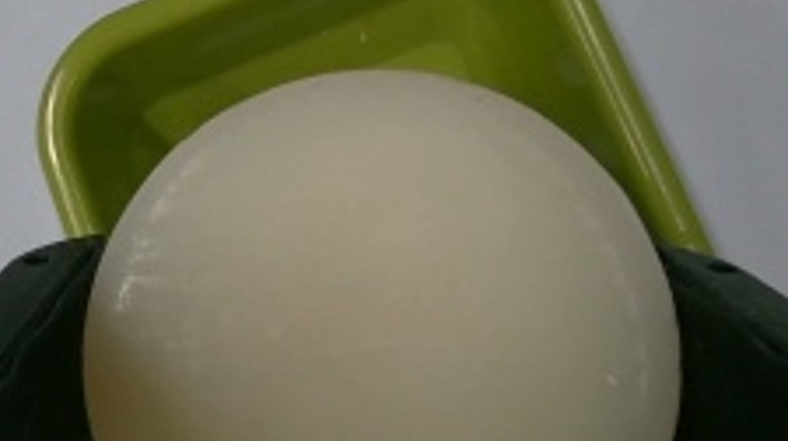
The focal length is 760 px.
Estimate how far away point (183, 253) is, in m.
0.079
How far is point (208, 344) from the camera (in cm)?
7.8
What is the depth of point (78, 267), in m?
0.089
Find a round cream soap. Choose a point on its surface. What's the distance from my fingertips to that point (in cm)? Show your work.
Where the fingertips would meet: pixel (349, 271), depth: about 11.2 cm
Round cream soap: pixel (379, 330), depth: about 7.6 cm
Forward = object depth - fingertip depth = 7.6 - 11.2 = -3.6 cm
Right of the fingertips: about 0.0 cm
Down from the fingertips: about 0.4 cm
Distance = sqrt(forward^2 + right^2 + down^2) = sqrt((-3.6)^2 + 0.0^2 + 0.4^2) = 3.6 cm
